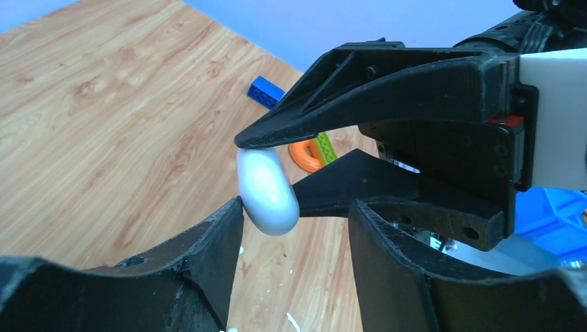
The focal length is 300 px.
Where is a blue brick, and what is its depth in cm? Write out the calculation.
Pixel: (266, 93)
Edges: (258, 102), (271, 83)
Span in pixels = sqrt((271 - 258)^2 + (102 - 83)^2) = 23 px
Real span: about 4.8 cm
Distance = focal length * real span / span in pixels = 300 * 4.8 / 23 = 62.6 cm
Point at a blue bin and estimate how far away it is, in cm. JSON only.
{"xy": [551, 209], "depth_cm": 68.2}
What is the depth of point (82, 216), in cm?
37.1
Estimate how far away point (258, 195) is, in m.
0.141
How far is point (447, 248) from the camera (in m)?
0.616
